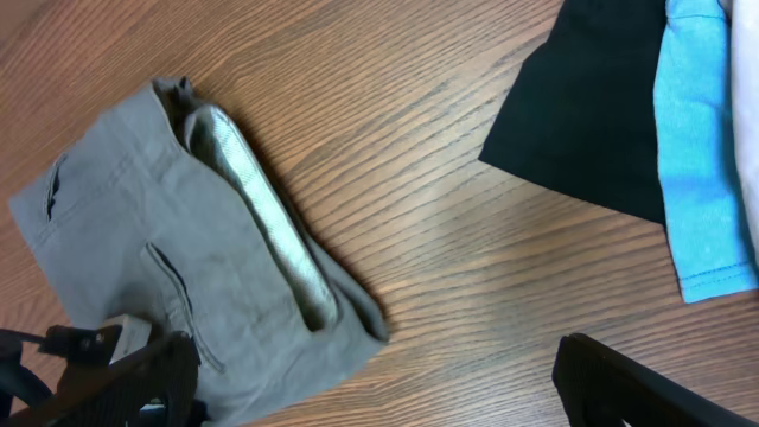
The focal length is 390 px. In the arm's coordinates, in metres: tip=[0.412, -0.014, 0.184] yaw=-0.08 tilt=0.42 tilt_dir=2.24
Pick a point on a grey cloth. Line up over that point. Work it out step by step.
Grey cloth: pixel (157, 249)
Spot straight below the gripper: (455, 228)
Error right in the picture ≈ -0.250 m
Error up in the picture ≈ -0.029 m
Picture right, in the arm's axes = (cos(yaw), sin(yaw)) = (cos(-0.08), sin(-0.08)) = (0.997, -0.080)
Picture up, in the arm's axes = (-sin(yaw), cos(yaw)) = (0.080, 0.997)
Move = error right × picture right + error up × picture up = -0.250 × (0.997, -0.080) + (-0.029) × (0.080, 0.997) = (-0.252, -0.009) m
New position = tip + move = (0.412, -0.014) + (-0.252, -0.009) = (0.160, -0.023) m
Distance to move = √((-0.252)² + (-0.009)²) = 0.252 m
Lined up to begin with (within 0.02 m)? 0.252 ≥ 0.02, so no
